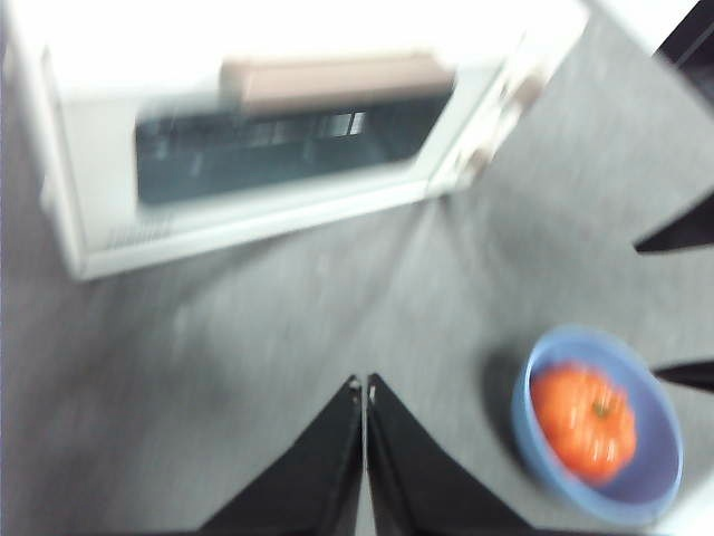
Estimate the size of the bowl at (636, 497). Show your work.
Real size ≈ 14.2 cm
Edge pixels: (519, 375), (681, 472)
Size in the image = √((681 - 519)² + (472 - 375)²) = 189 px
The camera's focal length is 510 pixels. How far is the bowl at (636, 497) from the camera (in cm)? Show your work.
Depth = focal length · real size / size in the image = 510 · 14.2 / 189 = 38.3 cm
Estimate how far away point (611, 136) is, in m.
0.73
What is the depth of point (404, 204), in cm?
51.5
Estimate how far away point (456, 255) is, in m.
0.50
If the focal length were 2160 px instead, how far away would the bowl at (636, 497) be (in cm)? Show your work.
Depth = focal length · real size / size in the image = 2160 · 14.2 / 189 = 162.3 cm
